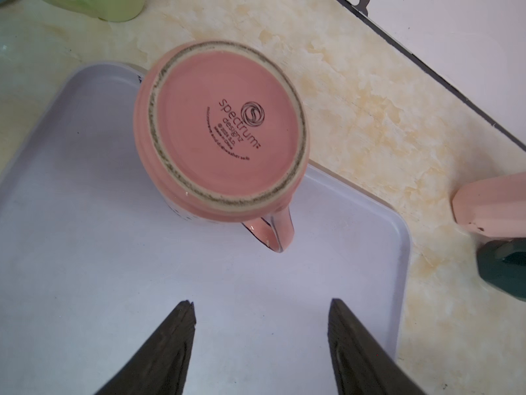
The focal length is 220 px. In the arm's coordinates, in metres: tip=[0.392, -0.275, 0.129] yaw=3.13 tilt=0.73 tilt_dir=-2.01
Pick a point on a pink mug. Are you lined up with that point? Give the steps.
Pink mug: pixel (223, 127)
Where the gripper would land if lowered vertically: (215, 273)
Error right in the picture ~ -0.018 m, ignoring height (the point only appears right of the landing spot because of the viewpoint)
Error up in the picture ~ 0.075 m
Picture right, in the arm's axes = (cos(yaw), sin(yaw)) = (cos(3.13), sin(3.13)) = (-1.000, 0.012)
Picture up, in the arm's axes = (-sin(yaw), cos(yaw)) = (-0.012, -1.000)
Move = error right * picture right + error up * picture up = -0.018 * (-1.000, 0.012) + 0.075 * (-0.012, -1.000) = (0.017, -0.075) m
Goal = tip + move = (0.392, -0.275) + (0.017, -0.075) = (0.409, -0.350) m
Distance to move = sqrt(0.017**2 + (-0.075)**2) = 0.077 m
Lined up (within 0.02 m)? 0.077 >= 0.02, so no
